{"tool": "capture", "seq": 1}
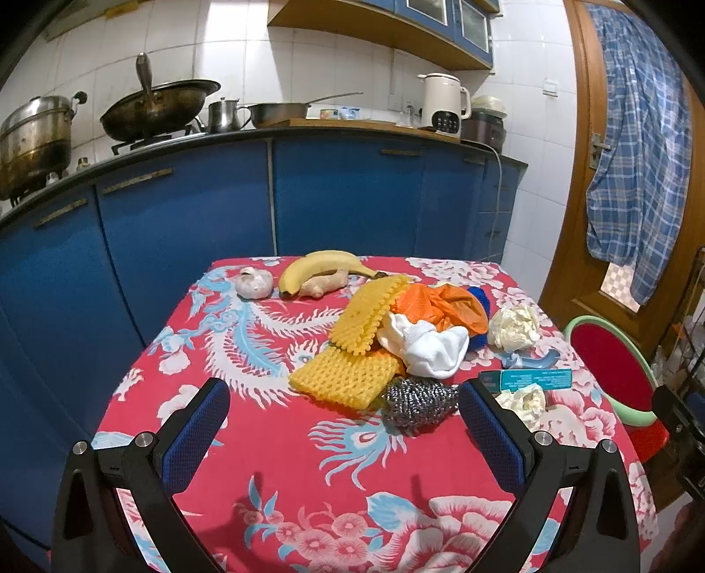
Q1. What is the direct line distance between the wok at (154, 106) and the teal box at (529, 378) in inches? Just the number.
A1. 33

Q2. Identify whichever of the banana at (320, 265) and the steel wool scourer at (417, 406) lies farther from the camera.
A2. banana

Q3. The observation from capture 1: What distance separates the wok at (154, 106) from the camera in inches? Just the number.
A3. 15

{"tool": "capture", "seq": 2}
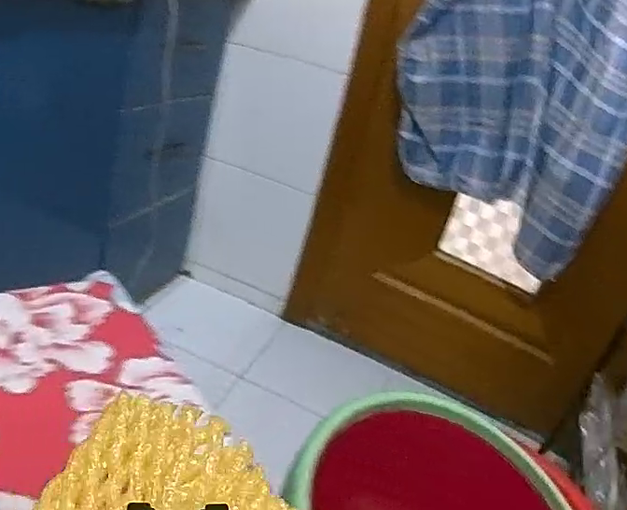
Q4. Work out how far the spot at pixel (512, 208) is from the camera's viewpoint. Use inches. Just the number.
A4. 48

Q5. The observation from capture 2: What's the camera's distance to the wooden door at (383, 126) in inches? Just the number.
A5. 49

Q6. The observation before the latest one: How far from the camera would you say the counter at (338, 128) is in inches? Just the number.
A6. 21

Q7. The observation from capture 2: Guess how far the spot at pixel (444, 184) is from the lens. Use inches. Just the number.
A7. 48

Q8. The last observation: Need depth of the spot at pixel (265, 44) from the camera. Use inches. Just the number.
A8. 50

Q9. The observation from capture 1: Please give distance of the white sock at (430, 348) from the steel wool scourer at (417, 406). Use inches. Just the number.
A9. 2

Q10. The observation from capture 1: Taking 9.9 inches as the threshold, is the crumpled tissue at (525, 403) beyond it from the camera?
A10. No

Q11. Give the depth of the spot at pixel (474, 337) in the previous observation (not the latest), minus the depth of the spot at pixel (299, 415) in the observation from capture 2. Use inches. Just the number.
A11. -37

